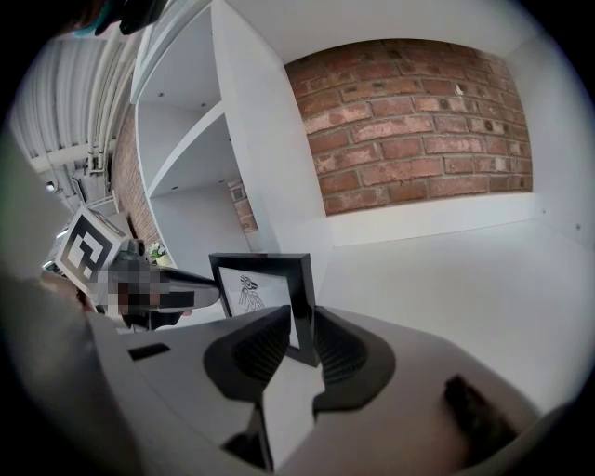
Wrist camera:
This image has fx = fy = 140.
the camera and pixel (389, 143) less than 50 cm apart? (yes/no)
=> Yes.
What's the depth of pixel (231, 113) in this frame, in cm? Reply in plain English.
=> Looks like 8.8 cm.
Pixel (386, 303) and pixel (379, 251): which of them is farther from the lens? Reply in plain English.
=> Pixel (379, 251) is the more distant one.
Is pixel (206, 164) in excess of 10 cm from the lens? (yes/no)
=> Yes.
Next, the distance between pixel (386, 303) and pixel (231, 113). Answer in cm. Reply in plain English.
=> ~26.4 cm
